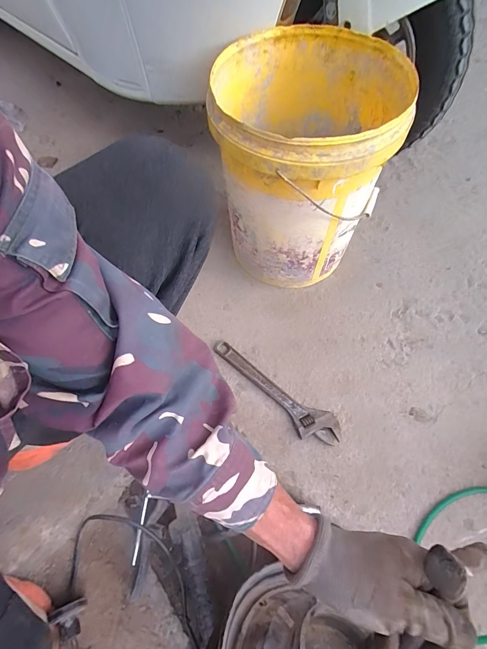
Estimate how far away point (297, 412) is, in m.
0.63
